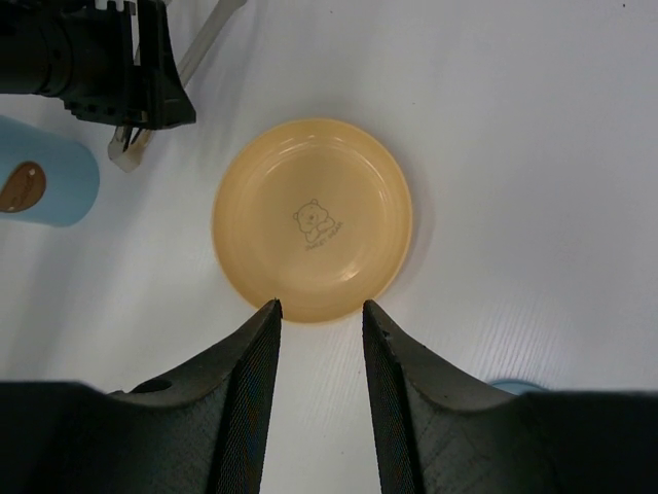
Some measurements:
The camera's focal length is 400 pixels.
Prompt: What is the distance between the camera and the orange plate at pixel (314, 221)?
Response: Roughly 15.9 inches.

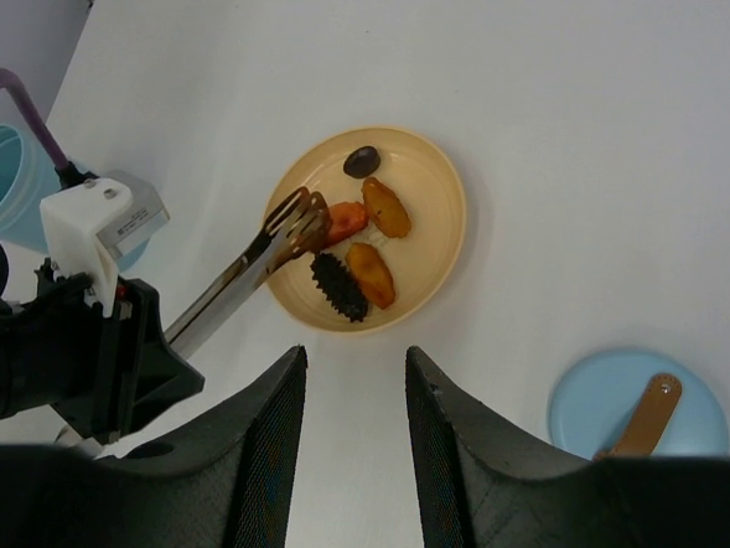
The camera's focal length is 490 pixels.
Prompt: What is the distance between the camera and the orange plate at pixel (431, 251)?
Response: Roughly 16.6 inches.

